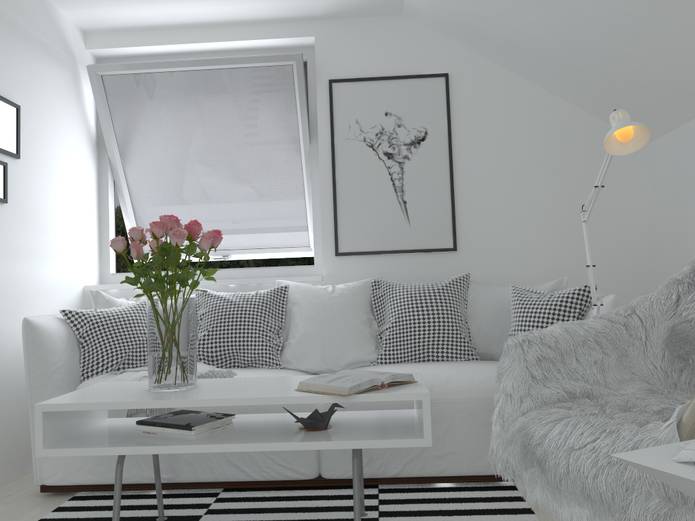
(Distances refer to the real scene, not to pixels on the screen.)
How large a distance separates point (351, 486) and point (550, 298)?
121 centimetres

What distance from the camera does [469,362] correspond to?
9.28ft

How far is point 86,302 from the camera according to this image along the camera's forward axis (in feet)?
11.8

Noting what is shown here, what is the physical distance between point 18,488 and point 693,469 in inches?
108

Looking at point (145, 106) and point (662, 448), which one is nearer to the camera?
point (662, 448)

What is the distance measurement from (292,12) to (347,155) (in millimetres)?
900

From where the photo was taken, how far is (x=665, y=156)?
3340 mm

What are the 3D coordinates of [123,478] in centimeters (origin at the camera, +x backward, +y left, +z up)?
(-251, 94, -91)

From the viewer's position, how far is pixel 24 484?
2754 millimetres

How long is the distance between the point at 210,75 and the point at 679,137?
2664mm

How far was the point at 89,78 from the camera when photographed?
362 cm

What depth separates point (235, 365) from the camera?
306 centimetres

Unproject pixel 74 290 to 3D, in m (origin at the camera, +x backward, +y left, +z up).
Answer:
(-3.48, 1.57, -0.17)

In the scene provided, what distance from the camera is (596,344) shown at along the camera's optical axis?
6.02ft

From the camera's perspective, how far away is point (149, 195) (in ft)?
13.1

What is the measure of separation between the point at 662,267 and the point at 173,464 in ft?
9.20

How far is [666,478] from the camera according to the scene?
98cm

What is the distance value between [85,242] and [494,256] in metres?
2.45

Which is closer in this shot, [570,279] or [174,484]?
[174,484]

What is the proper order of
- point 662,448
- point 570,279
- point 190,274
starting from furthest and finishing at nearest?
point 570,279 > point 190,274 > point 662,448

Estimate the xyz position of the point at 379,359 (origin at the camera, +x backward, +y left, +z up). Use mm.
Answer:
(-2938, -157, -485)

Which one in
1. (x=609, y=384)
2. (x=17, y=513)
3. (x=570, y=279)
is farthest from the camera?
(x=570, y=279)

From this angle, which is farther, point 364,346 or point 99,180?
point 99,180
